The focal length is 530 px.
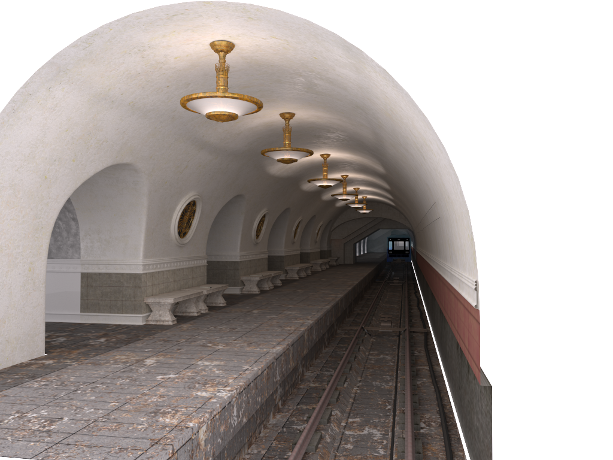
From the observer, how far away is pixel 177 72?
283 inches

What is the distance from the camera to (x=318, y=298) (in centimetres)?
1460

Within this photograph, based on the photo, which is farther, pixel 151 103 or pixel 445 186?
pixel 151 103

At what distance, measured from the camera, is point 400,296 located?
25.9m

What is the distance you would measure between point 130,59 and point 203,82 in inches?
58.9

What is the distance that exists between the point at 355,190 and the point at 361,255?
31.4 metres

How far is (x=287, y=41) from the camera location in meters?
6.10

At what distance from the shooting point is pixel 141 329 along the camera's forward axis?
9.50 meters

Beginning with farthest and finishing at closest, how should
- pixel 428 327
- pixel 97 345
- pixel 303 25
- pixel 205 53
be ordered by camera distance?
pixel 428 327 > pixel 97 345 > pixel 205 53 > pixel 303 25

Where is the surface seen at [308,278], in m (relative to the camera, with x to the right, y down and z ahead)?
(0.09, 2.03, 22.11)

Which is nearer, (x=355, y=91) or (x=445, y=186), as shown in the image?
(x=445, y=186)

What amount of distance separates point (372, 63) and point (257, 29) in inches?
61.0

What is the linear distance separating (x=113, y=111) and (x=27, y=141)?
128 centimetres

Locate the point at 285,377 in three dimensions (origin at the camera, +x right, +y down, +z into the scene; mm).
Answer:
(-339, 2425, 8725)

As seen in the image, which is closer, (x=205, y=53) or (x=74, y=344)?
(x=205, y=53)

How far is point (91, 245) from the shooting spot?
33.8ft

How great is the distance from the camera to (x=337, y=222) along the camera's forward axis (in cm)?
3416

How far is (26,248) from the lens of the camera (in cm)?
699

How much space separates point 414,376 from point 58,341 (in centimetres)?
636

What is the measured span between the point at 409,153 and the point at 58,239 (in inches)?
275

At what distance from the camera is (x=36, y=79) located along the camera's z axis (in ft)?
18.9

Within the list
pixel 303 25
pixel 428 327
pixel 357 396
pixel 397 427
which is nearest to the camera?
pixel 303 25

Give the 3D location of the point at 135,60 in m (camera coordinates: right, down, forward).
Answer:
(-2.08, -2.07, 6.46)
